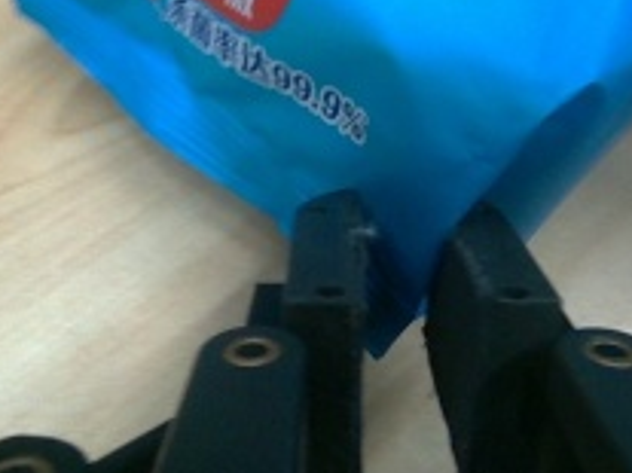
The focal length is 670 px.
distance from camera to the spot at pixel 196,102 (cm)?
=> 10.8
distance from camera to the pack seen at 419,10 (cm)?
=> 9.4
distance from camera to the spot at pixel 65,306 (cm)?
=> 13.6
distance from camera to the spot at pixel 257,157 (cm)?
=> 10.5
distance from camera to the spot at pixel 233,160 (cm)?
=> 11.0
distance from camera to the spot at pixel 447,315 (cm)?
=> 8.9
